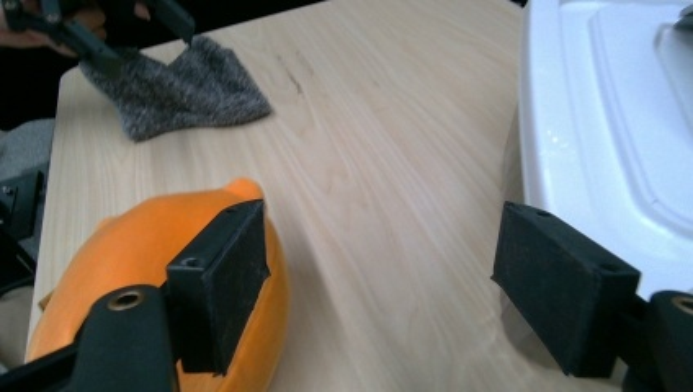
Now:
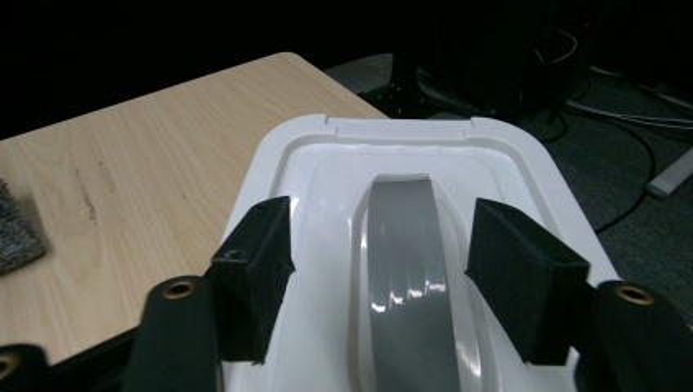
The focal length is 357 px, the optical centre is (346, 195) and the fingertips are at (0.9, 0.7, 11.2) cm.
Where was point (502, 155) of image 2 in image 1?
out of view
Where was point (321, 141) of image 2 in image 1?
[585, 0]
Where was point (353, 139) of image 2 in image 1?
out of view
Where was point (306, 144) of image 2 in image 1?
[570, 1]
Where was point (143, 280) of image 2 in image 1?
[351, 140]
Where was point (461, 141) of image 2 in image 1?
out of view
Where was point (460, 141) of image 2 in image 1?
out of view
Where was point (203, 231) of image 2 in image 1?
[398, 111]
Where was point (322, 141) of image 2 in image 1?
[586, 0]
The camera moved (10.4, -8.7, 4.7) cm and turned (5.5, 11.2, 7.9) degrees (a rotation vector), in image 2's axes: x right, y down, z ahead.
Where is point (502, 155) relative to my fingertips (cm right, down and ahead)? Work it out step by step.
Match in image 1: out of view, so can't triangulate
Depth by eye ≈ 22.3 cm
Right of the camera = (x − centre x) × depth ÷ focal length = (502 − 346) × 22.3 ÷ 357 = 9.7 cm
Down from the camera = (y − centre y) × depth ÷ focal length = (155 − 195) × 22.3 ÷ 357 = -2.5 cm
Offset = (right, down, depth) − fingertips = (9.7, -2.5, 22.3) − (0.9, 0.7, 11.2) = (8.8, -3.2, 11.1) cm
Would closing now pinch that exact spot? no
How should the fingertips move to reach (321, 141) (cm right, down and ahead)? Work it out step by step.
Match in image 1: (585, 0)
Lens distortion: small
Without the rotation = (585, 0) rotated by (-5.5, -11.2, -7.9) degrees = (465, 36)
Shift in x = 465 − 321 = 144 px
Pixels from centre = 465 − 346 = 119 px
Depth = (focal length × move right − pixels from centre × move ahead) ÷ shift = (357 × 10.4 − 119 × 4.7) ÷ 144 = (3712.8 − 559.3) ÷ 144 = 3153.5 ÷ 144 = 21.9 cm
Right of the camera = (x − centre x) × depth ÷ focal length = (321 − 346) × 21.9 ÷ 357 = -1.5 cm
Down from the camera = (y − centre y) × depth ÷ focal length = (141 − 195) × 21.9 ÷ 357 = -3.3 cm
Offset = (right, down, depth) − fingertips = (-1.5, -3.3, 21.9) − (0.9, 0.7, 11.2) = (-2.4, -4.0, 10.7) cm
Would closing now pinch that exact spot? no
